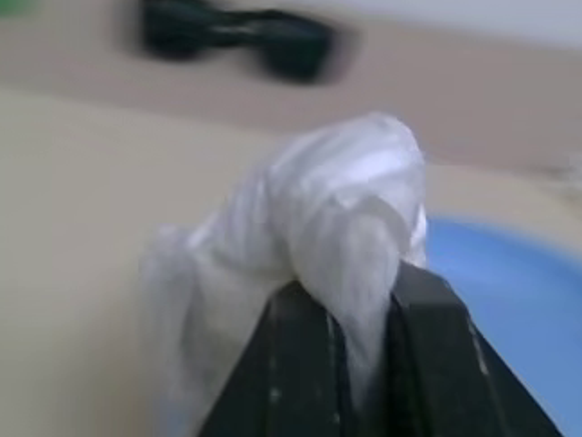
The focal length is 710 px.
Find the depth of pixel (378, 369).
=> 2.9 in
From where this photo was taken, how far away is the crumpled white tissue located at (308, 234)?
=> 3.3 in
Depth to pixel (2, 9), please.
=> 18.2 in
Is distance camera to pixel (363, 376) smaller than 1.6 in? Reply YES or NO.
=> NO
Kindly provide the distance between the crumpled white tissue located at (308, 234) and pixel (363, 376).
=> 0.8 in
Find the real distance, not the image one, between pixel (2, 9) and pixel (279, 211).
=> 17.1 in
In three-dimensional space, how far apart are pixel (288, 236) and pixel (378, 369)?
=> 0.9 in
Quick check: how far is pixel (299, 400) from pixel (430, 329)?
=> 0.6 in
